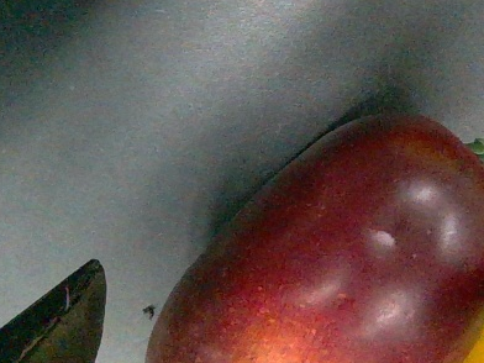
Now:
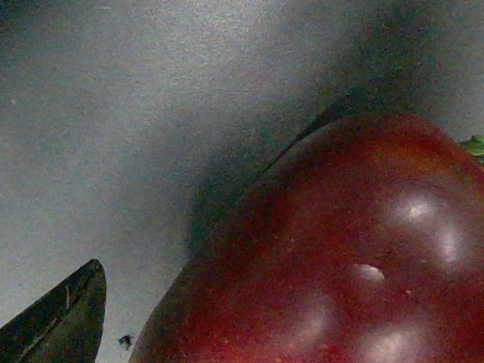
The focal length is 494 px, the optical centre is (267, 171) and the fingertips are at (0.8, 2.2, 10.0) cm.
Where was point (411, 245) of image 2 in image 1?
[419, 218]
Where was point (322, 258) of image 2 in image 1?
[344, 224]
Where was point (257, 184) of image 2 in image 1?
[292, 164]
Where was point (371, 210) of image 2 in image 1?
[387, 188]
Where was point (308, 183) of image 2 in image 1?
[337, 163]
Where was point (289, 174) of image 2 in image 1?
[322, 155]
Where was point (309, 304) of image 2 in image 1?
[331, 261]
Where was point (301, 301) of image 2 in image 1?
[325, 258]
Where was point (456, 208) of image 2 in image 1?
[458, 193]
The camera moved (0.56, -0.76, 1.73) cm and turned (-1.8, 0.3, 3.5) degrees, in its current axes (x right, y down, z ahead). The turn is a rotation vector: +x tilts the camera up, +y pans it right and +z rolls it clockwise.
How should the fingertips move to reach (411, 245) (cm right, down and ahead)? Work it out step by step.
Same point in image 1: (419, 218)
Lens distortion: small
Corrected for the turn = (419, 218) rotated by (1.8, -0.3, -3.5) degrees = (418, 193)
Disparity in y = 193 - 245 = -52 px
Pixels from centre = 193 - 171 = 22 px
Depth = (focal length × move down - pixels from centre × move ahead) / disparity = (494 × (-0.76) - 22 × 1.73) / (-52) = (-375.44 - 38.06) / (-52) = -413.5 / (-52) = 8.0 cm
Right of the camera = (x - centre x) × depth / focal length = (411 - 267) × 8.0 / 494 = 2.3 cm
Down from the camera = (y - centre y) × depth / focal length = (245 - 171) × 8.0 / 494 = 1.2 cm
From the fingertips = (right, down, depth) - fingertips = (2.3, 1.2, 8.0) - (0.8, 2.2, 10.0) = (1.5, -1.0, -2.0) cm
Between the fingers? no
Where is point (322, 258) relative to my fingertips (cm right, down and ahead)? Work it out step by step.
Same point in image 1: (344, 224)
Lens distortion: small
Corrected for the turn = (344, 224) rotated by (1.8, -0.3, -3.5) degrees = (344, 204)
Disparity in y = 204 - 258 = -54 px
Pixels from centre = 204 - 171 = 33 px
Depth = (focal length × move down - pixels from centre × move ahead) / disparity = (494 × (-0.76) - 33 × 1.73) / (-54) = (-375.44 - 57.09) / (-54) = -432.53 / (-54) = 8.0 cm
Right of the camera = (x - centre x) × depth / focal length = (322 - 267) × 8.0 / 494 = 0.9 cm
Down from the camera = (y - centre y) × depth / focal length = (258 - 171) × 8.0 / 494 = 1.4 cm
From the fingertips = (right, down, depth) - fingertips = (0.9, 1.4, 8.0) - (0.8, 2.2, 10.0) = (0.1, -0.8, -2.0) cm
Between the fingers? maybe
